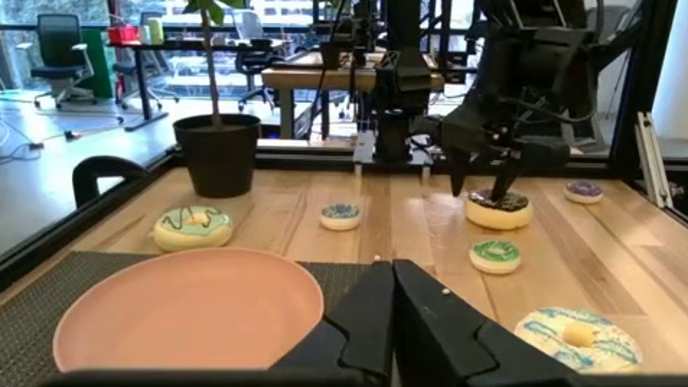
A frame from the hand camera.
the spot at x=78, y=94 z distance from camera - 453.5 centimeters
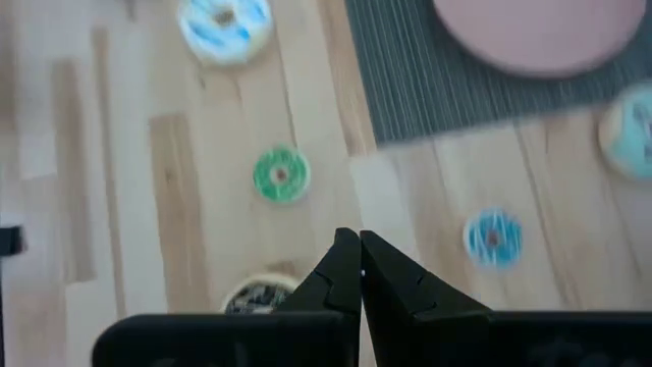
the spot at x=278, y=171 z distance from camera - 28.0 centimeters
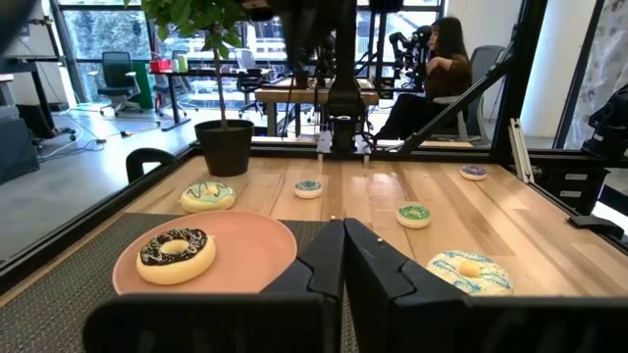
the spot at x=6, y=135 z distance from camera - 277.7 centimeters
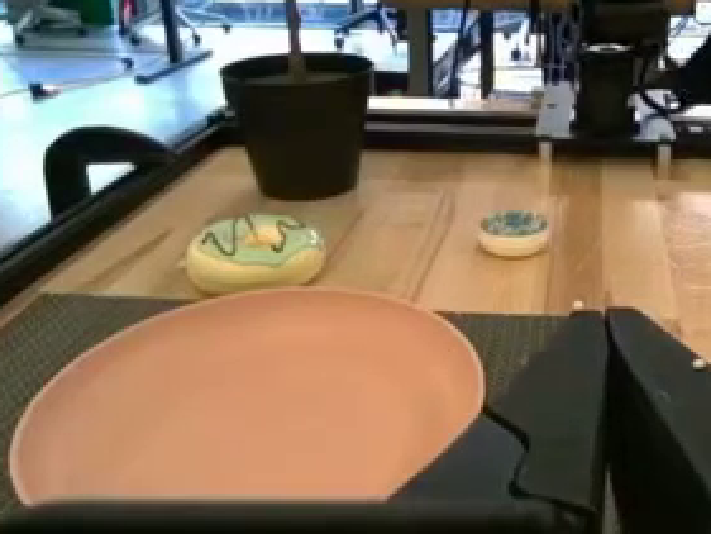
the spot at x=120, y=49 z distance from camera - 500.6 centimeters
